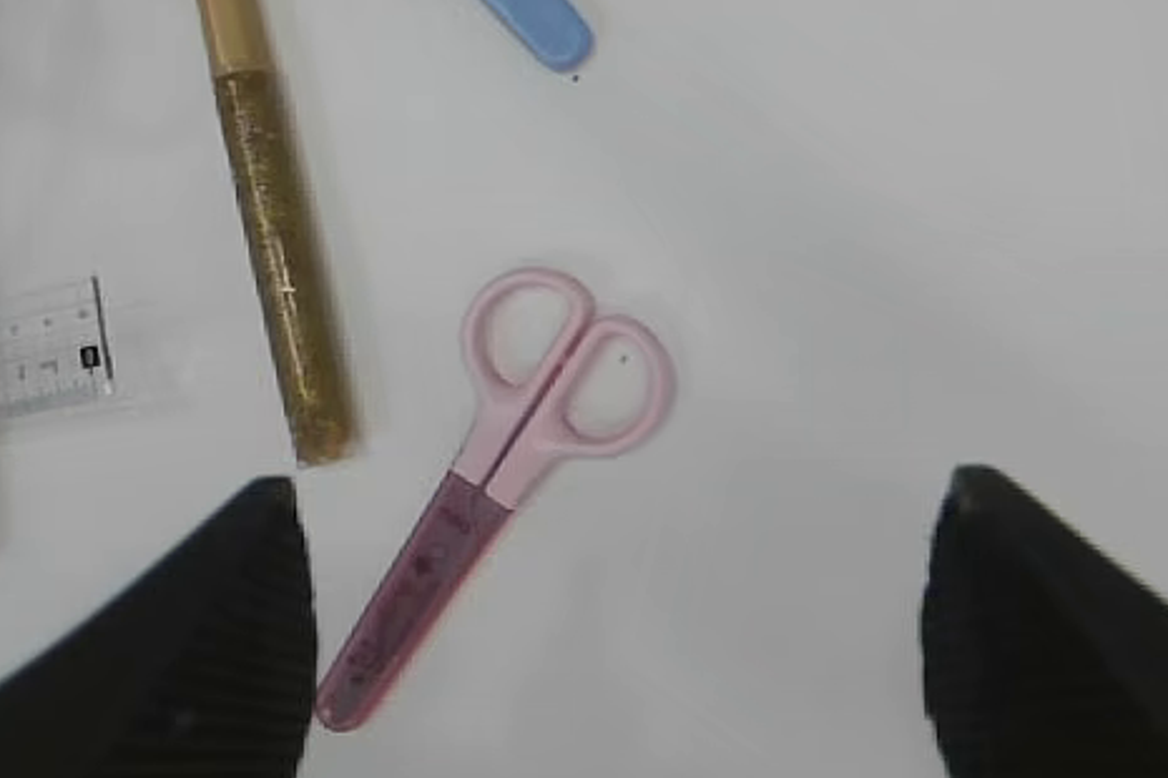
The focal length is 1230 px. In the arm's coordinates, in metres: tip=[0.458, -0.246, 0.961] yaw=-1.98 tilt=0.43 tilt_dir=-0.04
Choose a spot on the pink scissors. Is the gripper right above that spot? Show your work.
Pink scissors: pixel (526, 432)
Spot straight below the gripper: (717, 336)
Gap right in the picture: about -0.046 m
Gap up in the picture: about -0.023 m
Picture right, in the arm's axes = (cos(yaw), sin(yaw)) = (cos(-1.98), sin(-1.98)) = (-0.398, -0.917)
Picture up, in the arm's axes = (-sin(yaw), cos(yaw)) = (0.917, -0.398)
Move = gap right * picture right + gap up * picture up = -0.046 * (-0.398, -0.917) + (-0.023) * (0.917, -0.398) = (-0.003, 0.051) m
Goal = tip + move = (0.458, -0.246) + (-0.003, 0.051) = (0.455, -0.195) m
Length of the move = sqrt((-0.003)^2 + 0.051^2) = 0.051 m
Lined up (within 0.02 m)? 0.051 >= 0.02, so no
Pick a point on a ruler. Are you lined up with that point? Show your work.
Ruler: pixel (33, 352)
Spot straight below the gripper: (717, 336)
Gap right in the picture: about -0.163 m
Gap up in the picture: about -0.003 m
Picture right, in the arm's axes = (cos(yaw), sin(yaw)) = (cos(-1.98), sin(-1.98)) = (-0.398, -0.917)
Picture up, in the arm's axes = (-sin(yaw), cos(yaw)) = (0.917, -0.398)
Move = gap right * picture right + gap up * picture up = -0.163 * (-0.398, -0.917) + (-0.003) * (0.917, -0.398) = (0.062, 0.151) m
Goal = tip + move = (0.458, -0.246) + (0.062, 0.151) = (0.520, -0.095) m
Length of the move = sqrt(0.062^2 + 0.151^2) = 0.163 m
Lined up (within 0.02 m)? 0.163 >= 0.02, so no
